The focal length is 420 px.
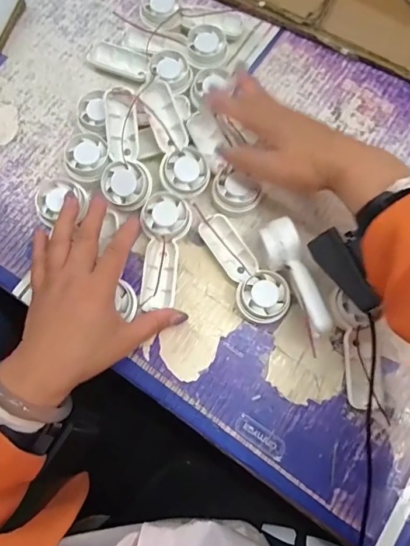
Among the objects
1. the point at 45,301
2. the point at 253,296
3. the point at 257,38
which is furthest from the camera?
the point at 257,38

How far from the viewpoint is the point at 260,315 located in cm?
36.4

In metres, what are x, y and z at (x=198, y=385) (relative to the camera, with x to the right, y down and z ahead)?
(-0.006, 0.100, 0.368)

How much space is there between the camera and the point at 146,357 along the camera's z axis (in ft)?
1.220

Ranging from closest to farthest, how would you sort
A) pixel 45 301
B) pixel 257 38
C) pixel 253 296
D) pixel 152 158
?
pixel 45 301 → pixel 253 296 → pixel 152 158 → pixel 257 38

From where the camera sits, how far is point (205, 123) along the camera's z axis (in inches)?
16.55

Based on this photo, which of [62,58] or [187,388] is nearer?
[187,388]

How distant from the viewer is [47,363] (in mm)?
306

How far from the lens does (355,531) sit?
1.102ft

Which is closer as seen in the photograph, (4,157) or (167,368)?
(167,368)

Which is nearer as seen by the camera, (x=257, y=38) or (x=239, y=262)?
(x=239, y=262)

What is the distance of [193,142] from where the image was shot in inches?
16.57

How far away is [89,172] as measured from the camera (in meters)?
0.391

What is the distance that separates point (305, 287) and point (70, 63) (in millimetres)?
346

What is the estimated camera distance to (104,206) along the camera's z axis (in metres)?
0.374

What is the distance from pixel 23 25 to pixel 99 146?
0.627ft

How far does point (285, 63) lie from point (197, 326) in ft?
0.999

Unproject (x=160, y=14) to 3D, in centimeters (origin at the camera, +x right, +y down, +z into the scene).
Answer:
(-4.6, -27.0, 43.5)

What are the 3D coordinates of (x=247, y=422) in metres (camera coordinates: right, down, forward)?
(0.037, 0.129, 0.359)

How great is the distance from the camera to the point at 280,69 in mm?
454

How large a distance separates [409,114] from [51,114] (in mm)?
377

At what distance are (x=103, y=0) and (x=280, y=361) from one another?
439 millimetres

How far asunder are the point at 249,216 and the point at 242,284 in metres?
0.077
